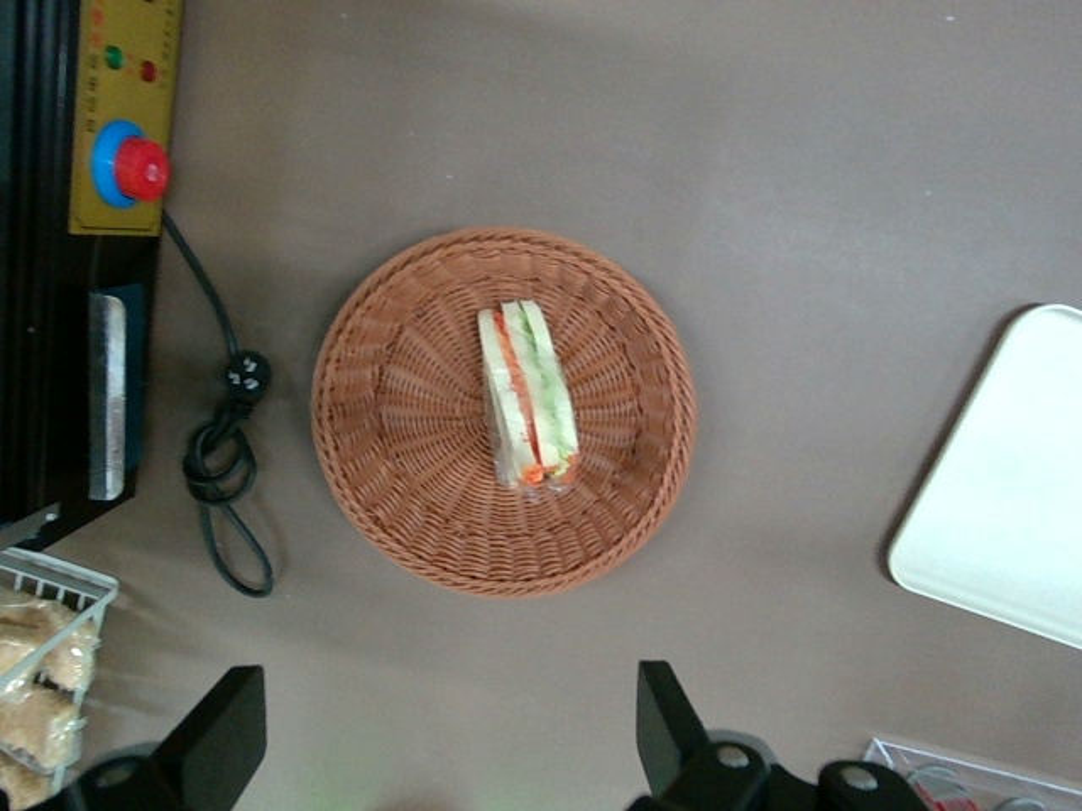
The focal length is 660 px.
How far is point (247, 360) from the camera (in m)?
0.54
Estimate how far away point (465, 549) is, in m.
0.56
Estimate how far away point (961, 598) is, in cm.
58.9
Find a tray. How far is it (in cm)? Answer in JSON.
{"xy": [1005, 472], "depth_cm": 56.0}
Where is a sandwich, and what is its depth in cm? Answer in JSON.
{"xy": [530, 416], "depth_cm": 45.5}
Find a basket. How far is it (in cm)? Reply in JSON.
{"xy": [389, 431], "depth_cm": 55.2}
